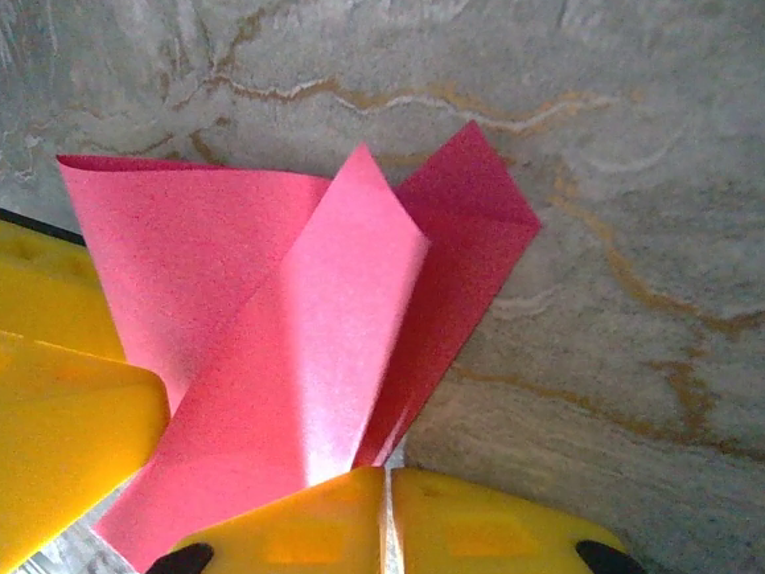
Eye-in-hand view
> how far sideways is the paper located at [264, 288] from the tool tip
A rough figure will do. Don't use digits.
Left: two centimetres.
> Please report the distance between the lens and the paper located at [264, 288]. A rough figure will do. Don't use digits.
Nine centimetres.
